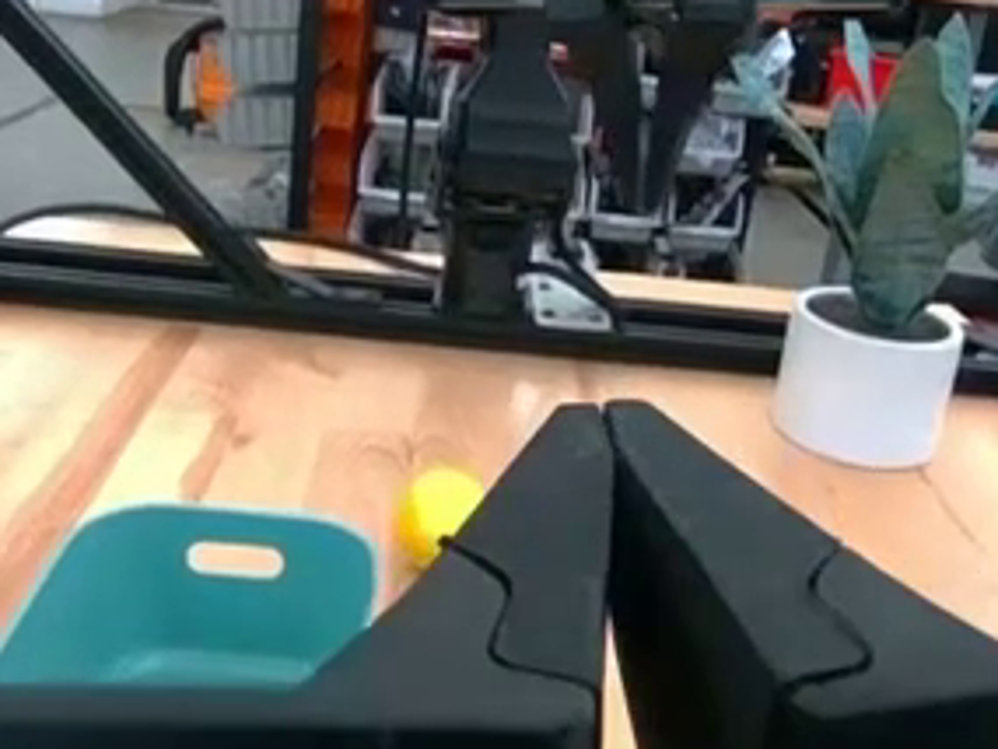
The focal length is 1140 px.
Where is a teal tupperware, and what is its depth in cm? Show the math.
Position in the image: (127, 621)
Edge pixels: (34, 593), (374, 599)
Span in pixels = sqrt((374 - 34)^2 + (599 - 593)^2) = 340 px
Actual span ≈ 11.1 cm
Depth = focal length * actual span / span in pixels = 1140 * 11.1 / 340 = 37.2 cm
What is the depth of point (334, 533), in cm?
39.6
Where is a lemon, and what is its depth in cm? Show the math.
Position in the image: (439, 491)
Edge pixels: (400, 549), (461, 472)
Span in pixels = sqrt((461 - 400)^2 + (549 - 472)^2) = 98 px
Actual span ≈ 4.0 cm
Depth = focal length * actual span / span in pixels = 1140 * 4.0 / 98 = 46.5 cm
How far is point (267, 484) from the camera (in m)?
0.54
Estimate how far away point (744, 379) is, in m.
0.71
